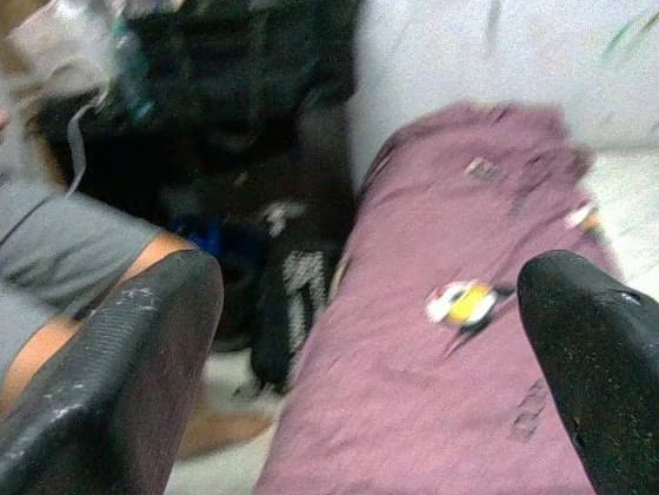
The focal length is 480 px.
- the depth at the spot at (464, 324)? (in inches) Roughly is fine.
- 26 inches.
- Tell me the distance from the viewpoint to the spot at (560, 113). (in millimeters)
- 1162 millimeters.
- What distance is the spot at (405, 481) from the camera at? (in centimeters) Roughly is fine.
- 47 centimeters.
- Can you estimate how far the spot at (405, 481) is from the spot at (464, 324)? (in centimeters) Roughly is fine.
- 26 centimeters.
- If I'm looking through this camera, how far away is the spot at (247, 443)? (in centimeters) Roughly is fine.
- 104 centimeters.
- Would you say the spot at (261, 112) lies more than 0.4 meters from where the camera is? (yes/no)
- Yes.
